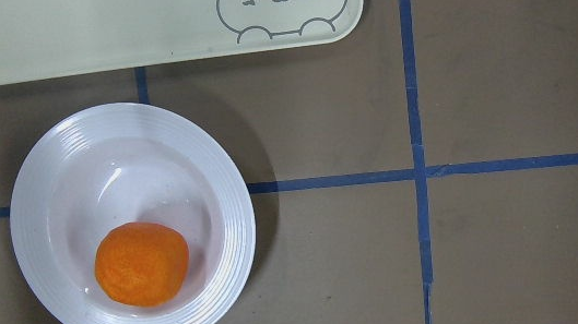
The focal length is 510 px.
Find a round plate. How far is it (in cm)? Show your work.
Location: (116, 164)
Opposite edges: (11, 226), (254, 226)
Size in the image = 254 - 11 = 243 px
Real size ≈ 22.1 cm
Depth = focal length × real size / size in the image = 510 × 22.1 / 243 = 46.4 cm
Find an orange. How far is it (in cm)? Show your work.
Location: (142, 255)
Opposite edges: (142, 223), (142, 306)
Size in the image = 306 - 223 = 83 px
Real size ≈ 6.9 cm
Depth = focal length × real size / size in the image = 510 × 6.9 / 83 = 42.4 cm
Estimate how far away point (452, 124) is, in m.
0.450
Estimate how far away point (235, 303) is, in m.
0.486
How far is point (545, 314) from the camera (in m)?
0.465
